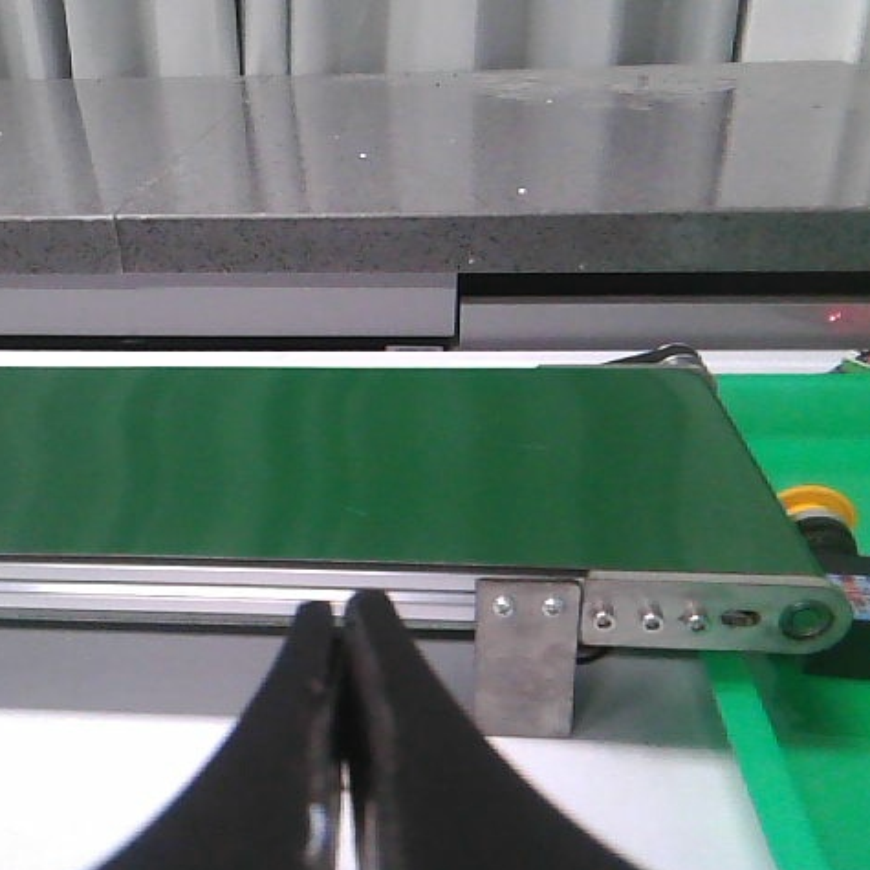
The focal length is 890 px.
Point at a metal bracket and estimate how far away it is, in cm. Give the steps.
Position in the image: (526, 618)
Opposite edges: (474, 655), (575, 658)
Apparent span = sqrt((575 - 474)^2 + (658 - 655)^2) = 101 px
Real span ≈ 3.3 cm
Depth = focal length * real span / apparent span = 890 * 3.3 / 101 = 29.1 cm
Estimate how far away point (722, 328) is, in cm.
57.3
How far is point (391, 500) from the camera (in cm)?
32.8
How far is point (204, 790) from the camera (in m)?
0.07
